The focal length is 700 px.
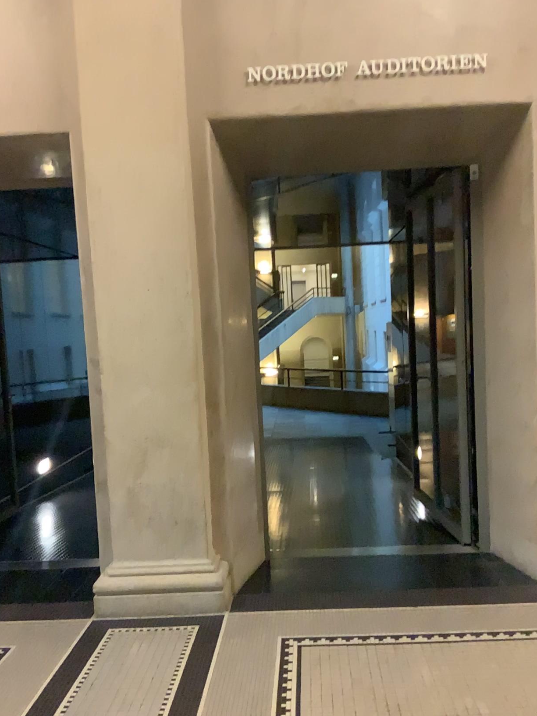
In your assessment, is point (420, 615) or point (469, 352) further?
point (469, 352)

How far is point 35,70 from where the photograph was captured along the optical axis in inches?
156

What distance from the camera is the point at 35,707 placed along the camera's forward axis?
2856 millimetres

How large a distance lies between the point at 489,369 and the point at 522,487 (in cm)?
78

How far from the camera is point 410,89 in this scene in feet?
12.5

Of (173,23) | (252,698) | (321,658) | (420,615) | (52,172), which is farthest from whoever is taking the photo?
(52,172)

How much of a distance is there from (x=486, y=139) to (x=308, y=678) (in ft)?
10.2

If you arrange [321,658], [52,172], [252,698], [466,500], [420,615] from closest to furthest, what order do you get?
[252,698] < [321,658] < [420,615] < [52,172] < [466,500]

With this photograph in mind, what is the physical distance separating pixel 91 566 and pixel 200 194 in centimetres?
242

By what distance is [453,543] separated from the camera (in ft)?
15.4

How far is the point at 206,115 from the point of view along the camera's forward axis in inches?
154

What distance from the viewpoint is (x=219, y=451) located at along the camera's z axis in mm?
4043

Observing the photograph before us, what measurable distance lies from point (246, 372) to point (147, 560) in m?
1.29

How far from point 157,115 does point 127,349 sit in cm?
126

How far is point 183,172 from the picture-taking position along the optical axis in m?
3.79

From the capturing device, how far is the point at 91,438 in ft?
13.4

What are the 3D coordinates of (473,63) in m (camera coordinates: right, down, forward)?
(1.12, -1.60, 3.82)

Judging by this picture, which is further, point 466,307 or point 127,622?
point 466,307

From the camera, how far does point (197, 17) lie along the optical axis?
12.7ft

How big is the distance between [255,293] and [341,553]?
1.83 meters

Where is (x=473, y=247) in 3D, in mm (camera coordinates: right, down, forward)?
(1310, -706, 4457)

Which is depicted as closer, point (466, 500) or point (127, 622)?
point (127, 622)

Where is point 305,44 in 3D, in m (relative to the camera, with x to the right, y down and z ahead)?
(0.20, -1.72, 3.86)
